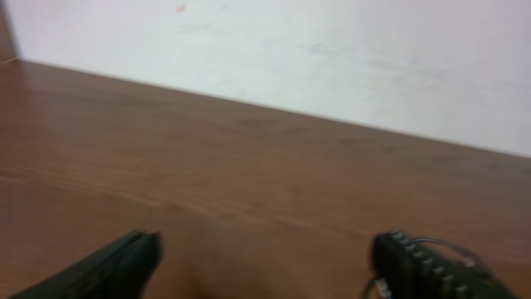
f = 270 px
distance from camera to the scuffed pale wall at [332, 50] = 21.5 inches.
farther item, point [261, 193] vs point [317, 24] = Point [317, 24].
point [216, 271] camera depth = 10.3 inches.
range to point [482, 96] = 23.1 inches.
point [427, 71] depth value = 22.2 inches.
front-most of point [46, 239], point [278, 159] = Point [46, 239].
